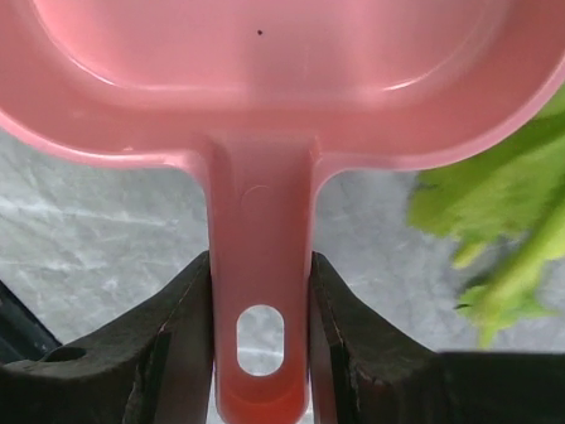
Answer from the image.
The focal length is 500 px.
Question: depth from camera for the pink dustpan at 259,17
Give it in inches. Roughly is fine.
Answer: About 5 inches.

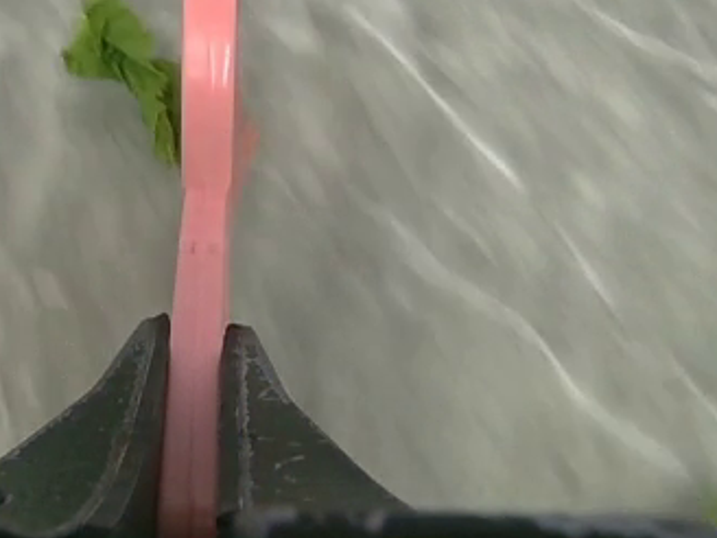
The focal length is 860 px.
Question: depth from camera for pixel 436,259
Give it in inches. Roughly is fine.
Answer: About 11 inches.

